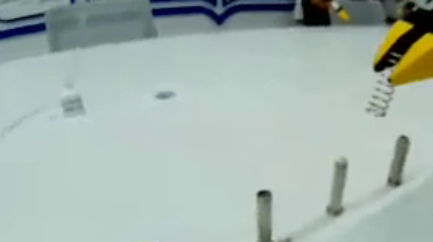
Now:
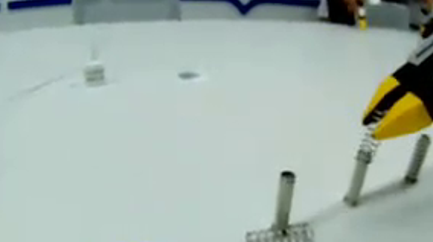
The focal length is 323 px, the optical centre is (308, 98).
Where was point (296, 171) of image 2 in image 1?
[272, 189]
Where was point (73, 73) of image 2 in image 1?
[52, 105]
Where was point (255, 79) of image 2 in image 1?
[231, 93]
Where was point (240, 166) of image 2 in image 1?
[220, 185]
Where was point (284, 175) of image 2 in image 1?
[260, 195]
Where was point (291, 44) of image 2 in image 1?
[267, 52]
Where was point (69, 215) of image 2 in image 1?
out of view
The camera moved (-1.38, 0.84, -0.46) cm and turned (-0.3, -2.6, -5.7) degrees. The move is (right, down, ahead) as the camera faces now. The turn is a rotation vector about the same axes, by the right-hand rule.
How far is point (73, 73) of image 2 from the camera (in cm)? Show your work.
In image 1: (52, 105)
Lens distortion: too large to triangulate
Estimated depth ≈ 47.7 cm
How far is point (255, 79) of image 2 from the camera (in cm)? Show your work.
In image 1: (231, 93)
Lens distortion: small
Corrected for the turn = (231, 93) rotated by (0.3, 2.6, 5.7) degrees = (247, 85)
Disparity in x = 247 - 255 = -8 px, too small to triangulate
Estimated depth ≈ 58.0 cm
